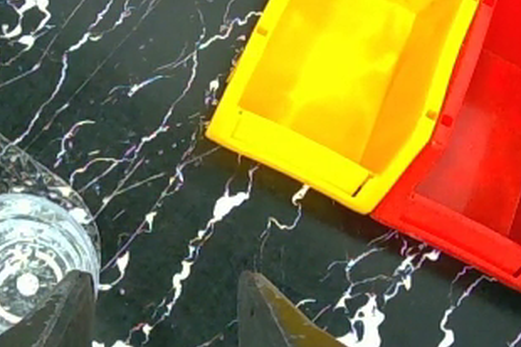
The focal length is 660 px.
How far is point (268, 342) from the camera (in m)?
0.11
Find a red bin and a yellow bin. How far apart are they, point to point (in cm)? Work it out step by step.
Red bin: at (508, 189), depth: about 47.7 cm
Yellow bin: at (335, 90), depth: about 47.2 cm
Gap across the image: about 14.6 cm
Depth gap = 47.7 - 47.2 = 0.5 cm
Distance = sqrt(gap across the image^2 + depth gap^2) = sqrt(14.6^2 + 0.5^2) = 14.6 cm
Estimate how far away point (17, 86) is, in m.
0.44
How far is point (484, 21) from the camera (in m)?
0.41
